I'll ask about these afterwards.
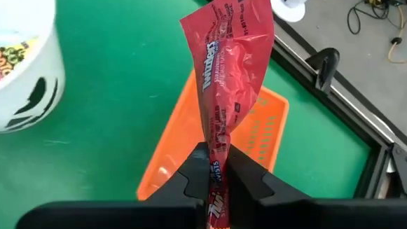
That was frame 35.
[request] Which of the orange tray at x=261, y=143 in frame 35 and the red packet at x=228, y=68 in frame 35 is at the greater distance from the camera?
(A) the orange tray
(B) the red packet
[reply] A
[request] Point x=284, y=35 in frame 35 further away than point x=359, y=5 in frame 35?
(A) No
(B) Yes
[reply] A
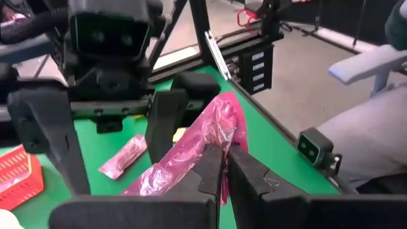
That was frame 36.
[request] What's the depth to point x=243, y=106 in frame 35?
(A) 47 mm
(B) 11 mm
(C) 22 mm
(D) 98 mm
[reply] D
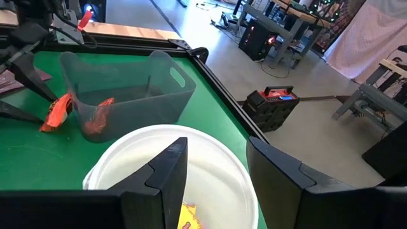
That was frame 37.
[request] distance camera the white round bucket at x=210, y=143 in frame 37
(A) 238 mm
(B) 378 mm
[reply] A
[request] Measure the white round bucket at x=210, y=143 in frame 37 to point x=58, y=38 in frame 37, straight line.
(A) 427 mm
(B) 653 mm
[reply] A
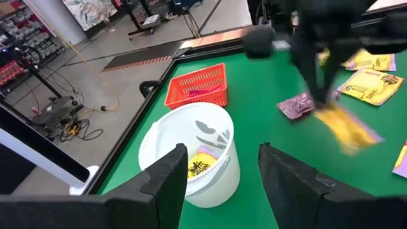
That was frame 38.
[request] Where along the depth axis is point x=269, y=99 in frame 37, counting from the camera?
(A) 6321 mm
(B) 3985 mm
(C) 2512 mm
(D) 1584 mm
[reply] D
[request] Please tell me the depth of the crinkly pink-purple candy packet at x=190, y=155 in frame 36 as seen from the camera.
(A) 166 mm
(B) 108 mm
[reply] B
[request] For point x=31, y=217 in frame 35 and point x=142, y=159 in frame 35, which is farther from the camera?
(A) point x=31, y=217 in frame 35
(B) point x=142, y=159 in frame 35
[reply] B
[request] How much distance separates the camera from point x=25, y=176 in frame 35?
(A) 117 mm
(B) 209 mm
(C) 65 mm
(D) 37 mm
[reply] B
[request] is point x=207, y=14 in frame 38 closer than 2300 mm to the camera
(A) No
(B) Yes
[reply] A
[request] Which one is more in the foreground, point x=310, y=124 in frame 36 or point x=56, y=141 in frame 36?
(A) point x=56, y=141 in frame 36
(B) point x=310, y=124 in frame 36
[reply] A
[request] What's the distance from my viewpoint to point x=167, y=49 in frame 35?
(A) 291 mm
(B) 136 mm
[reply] A
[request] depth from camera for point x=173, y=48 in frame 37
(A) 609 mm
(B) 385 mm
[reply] A
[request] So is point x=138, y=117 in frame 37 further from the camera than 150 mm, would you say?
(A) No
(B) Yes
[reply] B
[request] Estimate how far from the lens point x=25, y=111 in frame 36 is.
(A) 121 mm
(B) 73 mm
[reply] A
